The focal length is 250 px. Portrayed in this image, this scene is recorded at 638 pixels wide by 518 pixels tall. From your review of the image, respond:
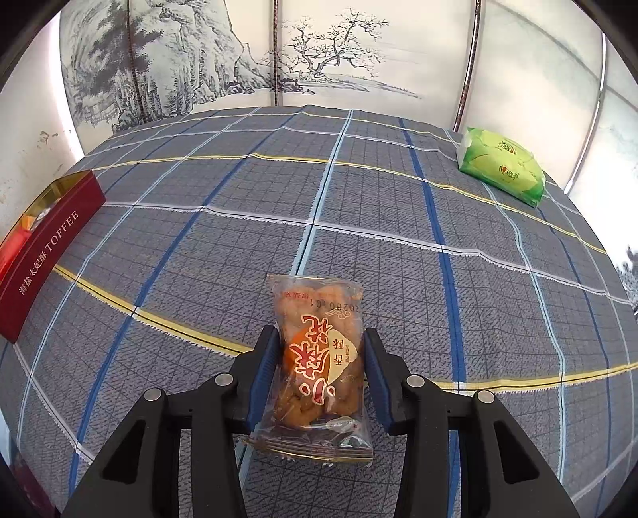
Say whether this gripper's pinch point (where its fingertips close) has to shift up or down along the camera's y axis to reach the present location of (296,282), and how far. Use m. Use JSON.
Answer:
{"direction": "up", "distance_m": 0.030}

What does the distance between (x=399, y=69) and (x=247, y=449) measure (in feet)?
2.31

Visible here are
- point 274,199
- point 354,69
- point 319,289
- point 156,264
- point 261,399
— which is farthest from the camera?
point 354,69

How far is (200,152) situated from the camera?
289 millimetres

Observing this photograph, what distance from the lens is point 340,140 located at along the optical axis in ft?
1.01

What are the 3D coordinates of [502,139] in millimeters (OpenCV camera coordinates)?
(268, -192, 247)

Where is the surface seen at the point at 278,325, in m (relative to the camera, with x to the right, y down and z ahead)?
(-0.020, 0.027, 0.114)

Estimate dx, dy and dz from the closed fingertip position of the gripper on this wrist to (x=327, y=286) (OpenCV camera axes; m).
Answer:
(0.003, -0.028, 0.002)

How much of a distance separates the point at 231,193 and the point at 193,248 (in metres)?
0.07

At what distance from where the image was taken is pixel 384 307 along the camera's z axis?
14.2 cm

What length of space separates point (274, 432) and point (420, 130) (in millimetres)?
499

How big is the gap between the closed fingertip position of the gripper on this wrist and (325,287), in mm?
27

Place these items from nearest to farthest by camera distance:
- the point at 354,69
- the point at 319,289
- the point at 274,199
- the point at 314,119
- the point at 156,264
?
the point at 319,289, the point at 156,264, the point at 274,199, the point at 314,119, the point at 354,69

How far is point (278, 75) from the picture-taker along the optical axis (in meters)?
0.50

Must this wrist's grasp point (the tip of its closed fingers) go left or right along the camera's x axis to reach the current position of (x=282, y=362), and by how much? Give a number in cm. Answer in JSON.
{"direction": "left", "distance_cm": 1.8}

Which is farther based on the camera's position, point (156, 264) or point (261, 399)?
point (156, 264)

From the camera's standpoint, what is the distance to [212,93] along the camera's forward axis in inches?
20.91

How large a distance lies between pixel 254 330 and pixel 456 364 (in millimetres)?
117

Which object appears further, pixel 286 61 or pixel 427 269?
pixel 286 61

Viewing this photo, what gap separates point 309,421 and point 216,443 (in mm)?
48

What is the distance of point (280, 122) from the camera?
0.37m

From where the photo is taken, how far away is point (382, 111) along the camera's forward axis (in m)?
0.52

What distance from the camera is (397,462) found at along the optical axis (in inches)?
3.36

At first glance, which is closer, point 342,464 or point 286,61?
point 342,464

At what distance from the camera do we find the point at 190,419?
6.1 centimetres

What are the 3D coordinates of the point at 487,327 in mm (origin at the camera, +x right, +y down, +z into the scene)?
(111, 38, 131)

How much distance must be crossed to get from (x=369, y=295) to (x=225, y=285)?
3.58 inches
